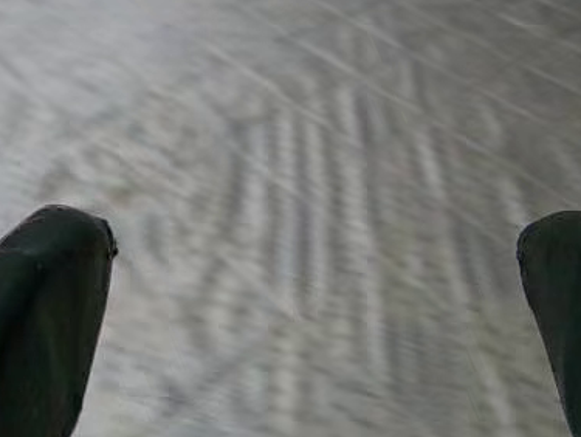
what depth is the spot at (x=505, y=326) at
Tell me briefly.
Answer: Somewhere near 489 mm.
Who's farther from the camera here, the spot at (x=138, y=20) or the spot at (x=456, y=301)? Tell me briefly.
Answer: The spot at (x=138, y=20) lies farther out.
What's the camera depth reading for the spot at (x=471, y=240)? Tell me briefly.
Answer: Roughly 546 mm.
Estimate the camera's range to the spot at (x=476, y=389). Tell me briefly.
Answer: About 449 mm.
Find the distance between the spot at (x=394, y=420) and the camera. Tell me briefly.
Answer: It's 426 mm away.
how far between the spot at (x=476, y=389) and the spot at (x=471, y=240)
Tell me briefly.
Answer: 142 mm or so.
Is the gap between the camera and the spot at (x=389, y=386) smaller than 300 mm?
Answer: no
